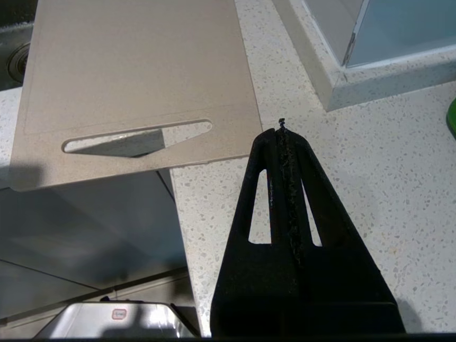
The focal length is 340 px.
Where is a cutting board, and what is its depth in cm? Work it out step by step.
Position in the image: (138, 63)
Edge pixels: (25, 77), (242, 43)
Span in pixels = sqrt((242 - 25)**2 + (77 - 43)**2) = 220 px
Real span ~ 26.6 cm
Distance from the camera = focal length * real span / span in pixels = 340 * 26.6 / 220 = 41.1 cm
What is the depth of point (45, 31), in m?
0.446
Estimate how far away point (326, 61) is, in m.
0.346
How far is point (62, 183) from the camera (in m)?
0.339
